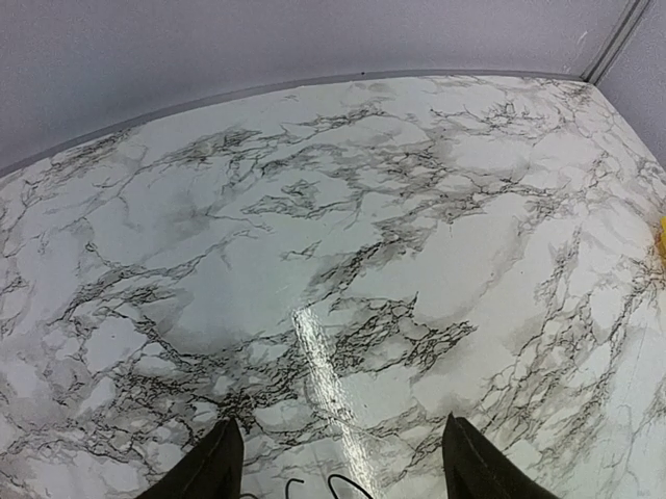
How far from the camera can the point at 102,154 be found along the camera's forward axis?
0.31m

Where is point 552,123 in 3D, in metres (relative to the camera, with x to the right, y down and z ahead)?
(0.310, -0.195, 0.424)

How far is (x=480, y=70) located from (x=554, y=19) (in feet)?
0.58

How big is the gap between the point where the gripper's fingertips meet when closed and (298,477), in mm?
152

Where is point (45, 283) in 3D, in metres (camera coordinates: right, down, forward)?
(-0.267, 0.024, 0.241)

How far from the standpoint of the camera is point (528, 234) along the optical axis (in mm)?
321

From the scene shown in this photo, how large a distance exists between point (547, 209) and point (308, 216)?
262mm

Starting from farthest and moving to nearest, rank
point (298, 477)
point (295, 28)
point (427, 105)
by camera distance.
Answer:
point (427, 105) → point (295, 28) → point (298, 477)

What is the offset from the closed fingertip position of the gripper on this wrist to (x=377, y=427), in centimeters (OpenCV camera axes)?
(2.6, 6.8, 13.5)

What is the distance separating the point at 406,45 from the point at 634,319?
0.44 m

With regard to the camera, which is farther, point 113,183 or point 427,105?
point 427,105

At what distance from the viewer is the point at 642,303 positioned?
302 mm

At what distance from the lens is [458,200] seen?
0.33 metres

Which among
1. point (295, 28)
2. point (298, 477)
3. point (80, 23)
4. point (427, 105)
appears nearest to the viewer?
point (298, 477)

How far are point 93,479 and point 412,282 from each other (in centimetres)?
30.1

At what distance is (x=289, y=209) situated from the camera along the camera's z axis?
0.30 metres

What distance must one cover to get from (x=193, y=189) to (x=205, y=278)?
9.1 centimetres

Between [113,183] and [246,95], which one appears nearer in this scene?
[113,183]

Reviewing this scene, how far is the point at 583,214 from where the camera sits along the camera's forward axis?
1.137 feet

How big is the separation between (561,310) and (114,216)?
16.86 inches

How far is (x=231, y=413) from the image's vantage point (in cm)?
22.2

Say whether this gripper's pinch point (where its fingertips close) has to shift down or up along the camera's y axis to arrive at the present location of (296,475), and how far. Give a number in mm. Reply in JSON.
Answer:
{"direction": "down", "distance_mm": 96}

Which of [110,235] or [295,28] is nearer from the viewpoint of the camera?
[110,235]

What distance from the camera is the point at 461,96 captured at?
415 mm

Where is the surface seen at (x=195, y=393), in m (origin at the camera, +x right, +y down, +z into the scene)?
(-0.103, 0.098, 0.224)

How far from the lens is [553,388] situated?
0.822 ft

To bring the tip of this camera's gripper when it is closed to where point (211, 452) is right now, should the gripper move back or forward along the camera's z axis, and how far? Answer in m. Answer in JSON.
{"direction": "back", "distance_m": 0.020}
